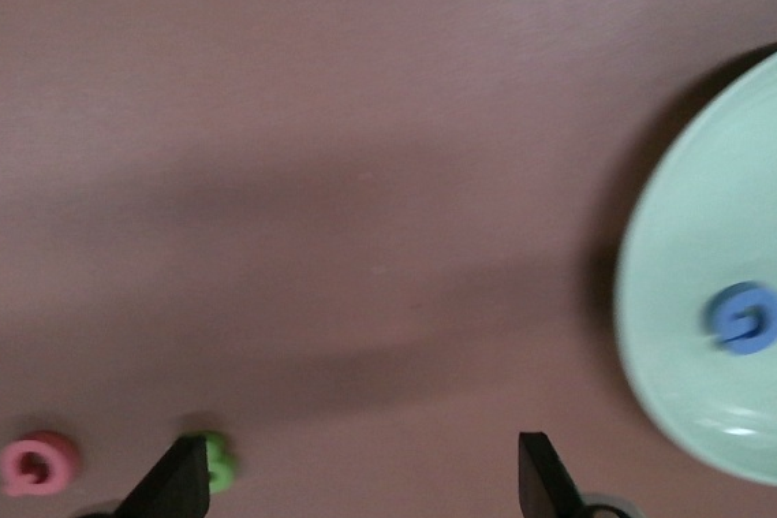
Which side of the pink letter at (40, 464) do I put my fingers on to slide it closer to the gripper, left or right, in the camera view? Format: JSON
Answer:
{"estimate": "left"}
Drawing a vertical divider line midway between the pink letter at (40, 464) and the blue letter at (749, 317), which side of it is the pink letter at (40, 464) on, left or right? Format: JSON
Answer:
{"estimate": "left"}
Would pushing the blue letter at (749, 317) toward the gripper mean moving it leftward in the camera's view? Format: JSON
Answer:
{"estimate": "yes"}
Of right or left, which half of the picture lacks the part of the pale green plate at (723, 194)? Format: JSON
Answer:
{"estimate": "left"}
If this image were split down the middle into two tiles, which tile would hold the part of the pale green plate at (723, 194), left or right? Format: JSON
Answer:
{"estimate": "right"}
